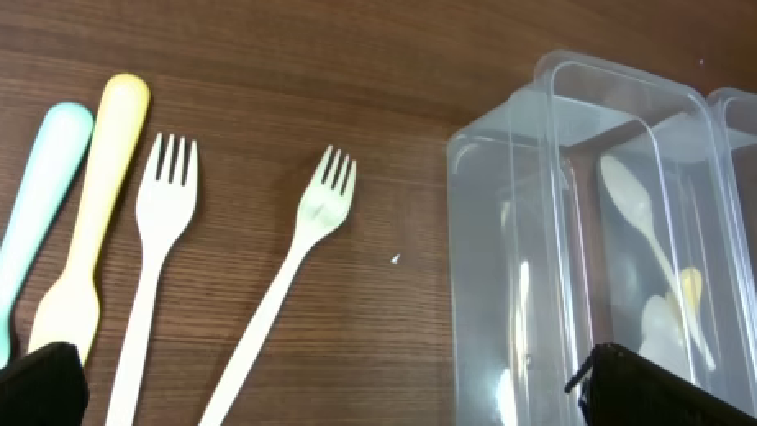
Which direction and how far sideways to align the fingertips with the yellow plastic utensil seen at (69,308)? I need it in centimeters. 11.8 centimeters left
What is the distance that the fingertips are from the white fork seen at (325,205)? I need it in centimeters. 19.5 centimeters
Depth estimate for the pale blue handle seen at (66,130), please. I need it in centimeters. 25.1 centimeters
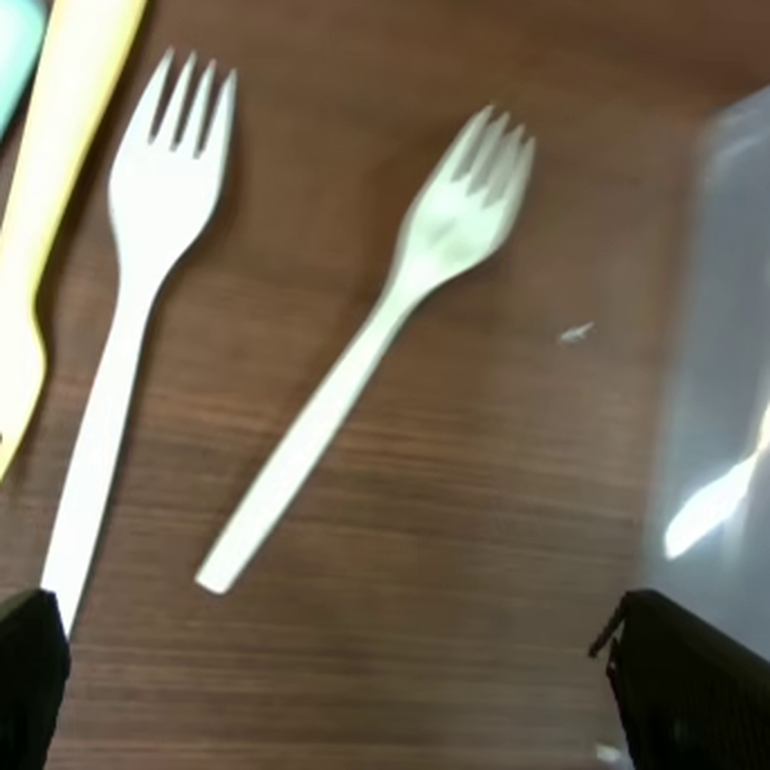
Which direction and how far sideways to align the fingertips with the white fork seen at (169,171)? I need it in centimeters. 4.5 centimeters left
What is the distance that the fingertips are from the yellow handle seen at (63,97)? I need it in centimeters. 15.8 centimeters
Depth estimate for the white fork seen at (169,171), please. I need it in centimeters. 18.9 centimeters
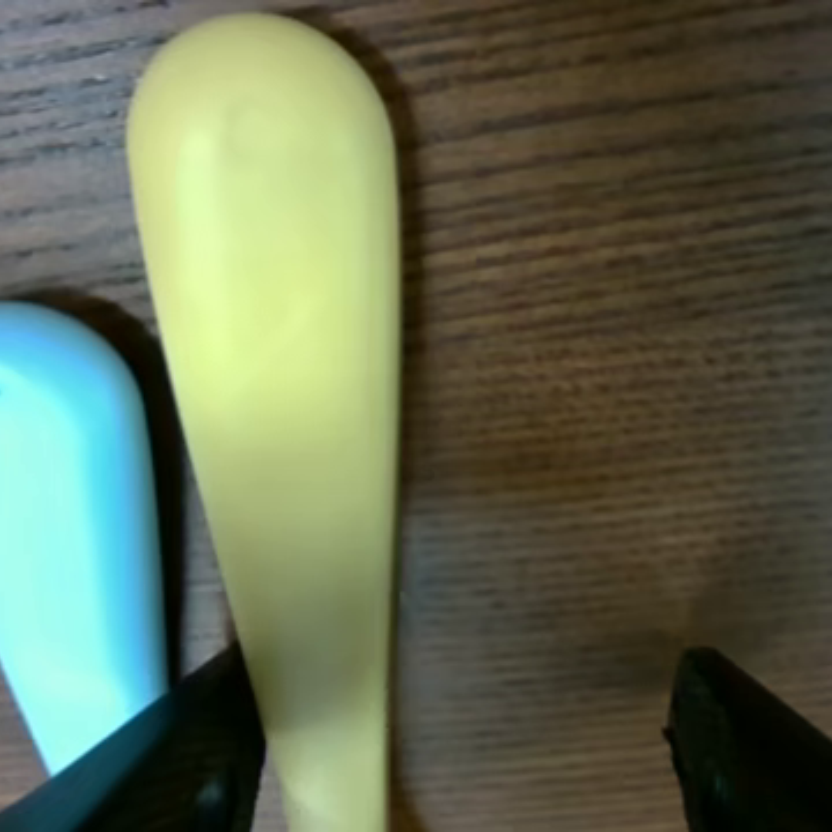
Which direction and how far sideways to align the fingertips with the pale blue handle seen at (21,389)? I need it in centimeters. 4.1 centimeters left
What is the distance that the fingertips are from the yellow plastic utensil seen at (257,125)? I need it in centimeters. 6.9 centimeters
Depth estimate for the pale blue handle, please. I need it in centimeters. 6.8 centimeters
